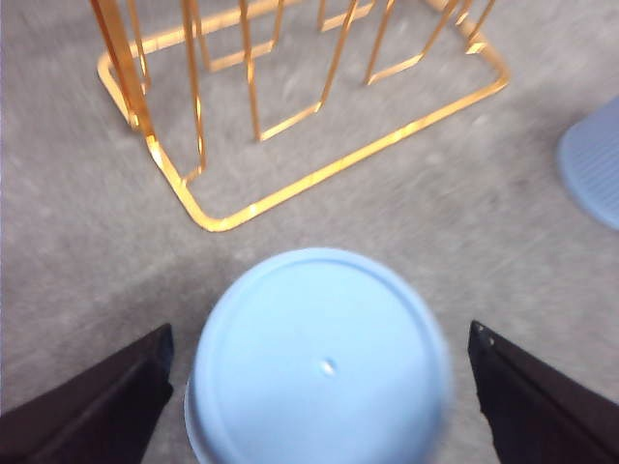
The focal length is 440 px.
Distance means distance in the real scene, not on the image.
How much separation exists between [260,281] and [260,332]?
0.012 m

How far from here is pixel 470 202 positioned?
255 millimetres

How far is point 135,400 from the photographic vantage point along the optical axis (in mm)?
100

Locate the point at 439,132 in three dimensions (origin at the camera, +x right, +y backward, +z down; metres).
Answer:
(0.073, -0.272, -0.061)

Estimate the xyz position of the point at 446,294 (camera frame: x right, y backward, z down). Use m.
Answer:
(0.064, -0.228, 0.033)

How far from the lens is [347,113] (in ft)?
0.877

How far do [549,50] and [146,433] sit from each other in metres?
0.347

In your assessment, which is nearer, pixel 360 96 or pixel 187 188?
pixel 187 188

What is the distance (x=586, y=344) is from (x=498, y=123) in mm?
141

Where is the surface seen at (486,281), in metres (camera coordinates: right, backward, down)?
(0.087, -0.235, 0.027)

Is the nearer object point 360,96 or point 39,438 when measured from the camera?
point 39,438

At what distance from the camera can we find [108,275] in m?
0.207

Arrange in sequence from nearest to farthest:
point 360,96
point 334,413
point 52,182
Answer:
point 334,413 → point 52,182 → point 360,96

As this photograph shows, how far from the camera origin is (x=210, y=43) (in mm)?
273

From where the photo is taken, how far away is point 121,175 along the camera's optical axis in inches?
9.00

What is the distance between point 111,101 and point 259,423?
0.218m

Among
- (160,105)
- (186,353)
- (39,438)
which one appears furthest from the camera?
(160,105)

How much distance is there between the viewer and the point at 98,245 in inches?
8.35

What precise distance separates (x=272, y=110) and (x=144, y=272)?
0.117 metres

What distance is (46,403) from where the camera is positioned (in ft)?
0.271

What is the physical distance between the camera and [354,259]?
0.360ft

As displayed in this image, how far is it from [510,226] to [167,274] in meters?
0.187

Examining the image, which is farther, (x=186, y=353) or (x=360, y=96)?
(x=360, y=96)
